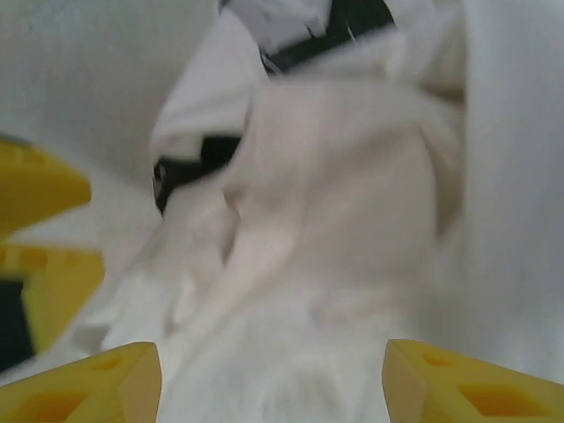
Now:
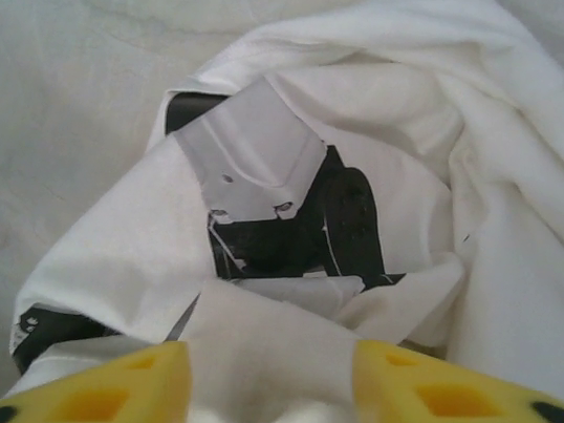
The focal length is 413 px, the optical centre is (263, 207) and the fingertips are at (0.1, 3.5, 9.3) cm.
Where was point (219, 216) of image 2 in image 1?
[267, 47]
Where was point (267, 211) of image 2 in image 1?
[301, 29]
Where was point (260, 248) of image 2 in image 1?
[302, 56]
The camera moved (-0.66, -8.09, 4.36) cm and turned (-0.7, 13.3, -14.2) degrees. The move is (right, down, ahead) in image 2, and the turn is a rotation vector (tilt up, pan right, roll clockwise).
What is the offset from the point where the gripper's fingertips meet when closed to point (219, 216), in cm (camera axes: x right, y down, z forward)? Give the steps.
Match in image 1: (267, 47)
Lens distortion: small
Without the rotation = (267, 47) rotated by (0.7, -13.3, 14.2) degrees = (212, 33)
Disparity in y = 33 − 216 = -183 px
Pixels from centre = 33 − 207 = -174 px
Depth = (focal length × move down − pixels from centre × move ahead) / disparity = (413 × (-8.09) − (-174) × 4.36) / (-183) = (-3341.17 − (-758.64)) / (-183) = -2582.53 / (-183) = 14.1 cm
Right of the camera = (x − centre x) × depth / focal length = (219 − 263) × 14.1 / 413 = -1.5 cm
Down from the camera = (y − centre y) × depth / focal length = (216 − 207) × 14.1 / 413 = 0.3 cm
Offset = (right, down, depth) − fingertips = (-1.5, 0.3, 14.1) − (0.1, 3.5, 9.3) = (-1.6, -3.2, 4.8) cm
Is that point where the fingertips would close? no
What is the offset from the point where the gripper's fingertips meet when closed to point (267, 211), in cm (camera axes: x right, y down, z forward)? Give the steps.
Match in image 1: (301, 29)
Lens distortion: small
Without the rotation = (301, 29) rotated by (0.7, -13.3, 14.2) degrees = (249, 27)
Disparity in y = 27 − 211 = -184 px
Pixels from centre = 27 − 207 = -180 px
Depth = (focal length × move down − pixels from centre × move ahead) / disparity = (413 × (-8.09) − (-180) × 4.36) / (-184) = (-3341.17 − (-784.8)) / (-184) = -2556.37 / (-184) = 13.9 cm
Right of the camera = (x − centre x) × depth / focal length = (267 − 263) × 13.9 / 413 = 0.1 cm
Down from the camera = (y − centre y) × depth / focal length = (211 − 207) × 13.9 / 413 = 0.1 cm
Offset = (right, down, depth) − fingertips = (0.1, 0.1, 13.9) − (0.1, 3.5, 9.3) = (0.0, -3.4, 4.6) cm
Is that point where the fingertips would close? no
